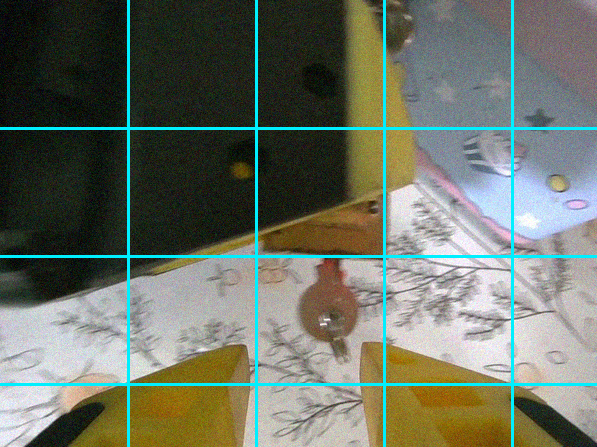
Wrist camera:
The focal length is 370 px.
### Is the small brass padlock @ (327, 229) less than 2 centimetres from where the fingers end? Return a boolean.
false

